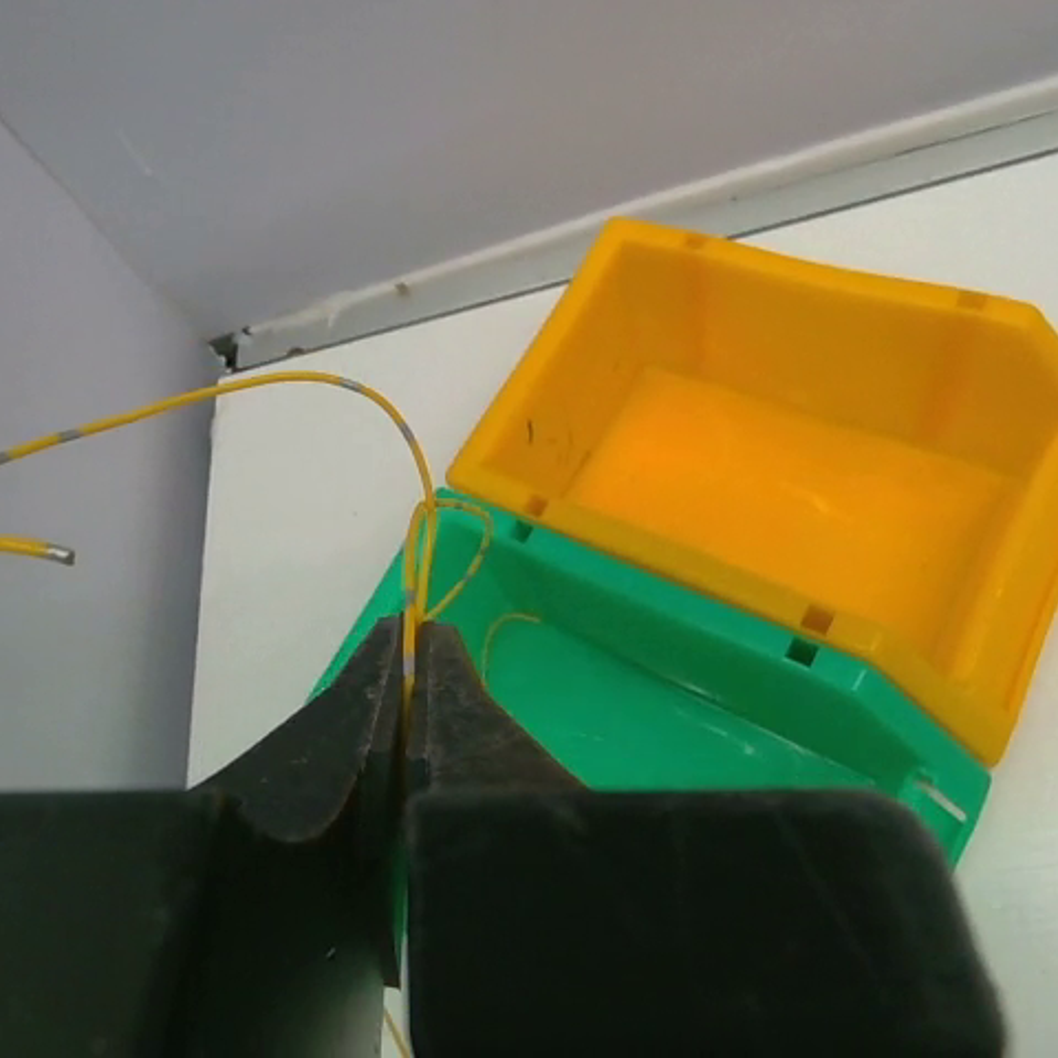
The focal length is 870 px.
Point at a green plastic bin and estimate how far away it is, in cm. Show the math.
Position in the image: (688, 607)
Opposite edges: (448, 607), (971, 825)
Size in pixels = √((971 - 448)² + (825 - 607)²) = 567 px
Real size ≈ 17.3 cm
Distance = focal length × real size / size in pixels = 870 × 17.3 / 567 = 26.5 cm
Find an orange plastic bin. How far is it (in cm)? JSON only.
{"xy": [622, 353], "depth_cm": 34.3}
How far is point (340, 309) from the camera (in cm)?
47.1
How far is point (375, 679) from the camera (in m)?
0.111
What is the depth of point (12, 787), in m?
0.291
